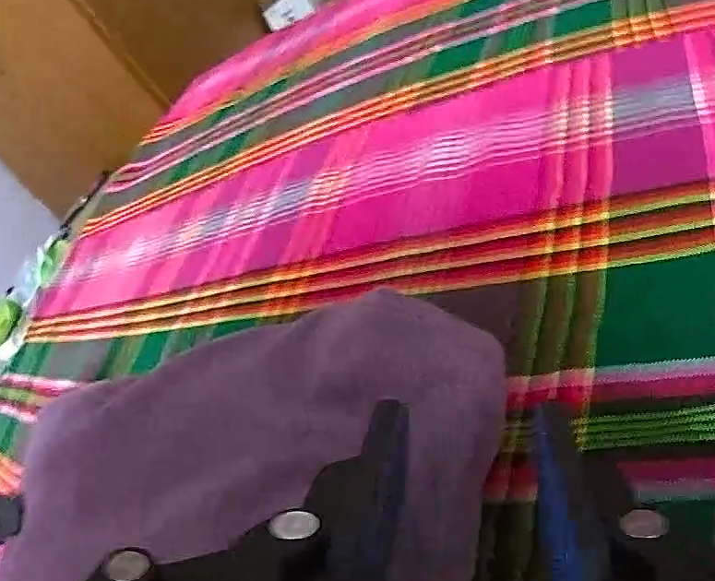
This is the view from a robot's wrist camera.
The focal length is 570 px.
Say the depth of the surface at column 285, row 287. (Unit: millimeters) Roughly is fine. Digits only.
264
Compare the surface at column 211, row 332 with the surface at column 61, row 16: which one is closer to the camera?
surface at column 211, row 332
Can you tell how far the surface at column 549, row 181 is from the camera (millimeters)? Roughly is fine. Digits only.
197
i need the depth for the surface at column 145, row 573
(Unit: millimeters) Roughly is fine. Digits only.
71
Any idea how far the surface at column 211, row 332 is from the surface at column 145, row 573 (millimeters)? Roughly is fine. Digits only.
217
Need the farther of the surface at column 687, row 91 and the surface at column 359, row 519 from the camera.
surface at column 687, row 91
